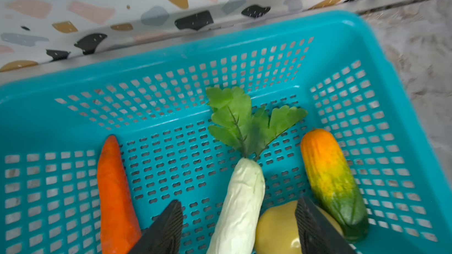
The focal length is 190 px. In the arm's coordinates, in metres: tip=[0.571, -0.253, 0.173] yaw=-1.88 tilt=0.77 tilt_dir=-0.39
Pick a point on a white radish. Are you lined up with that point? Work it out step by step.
White radish: pixel (241, 205)
Spot straight below the gripper: (228, 187)
Error right in the image ≈ 0.012 m
Error up in the image ≈ -0.015 m
Image right, in the arm's axes = (cos(yaw), sin(yaw)) = (cos(-1.88), sin(-1.88)) = (-0.304, -0.953)
Image up, in the arm's axes = (-sin(yaw), cos(yaw)) = (0.953, -0.304)
Move = error right × image right + error up × image up = 0.012 × (-0.304, -0.953) + (-0.015) × (0.953, -0.304) = (-0.018, -0.007) m
New position = tip + move = (0.571, -0.253) + (-0.018, -0.007) = (0.553, -0.260) m
Length of the move = √((-0.018)² + (-0.007)²) = 0.019 m
Lined up (within 0.02 m)? 0.019 < 0.02, so yes
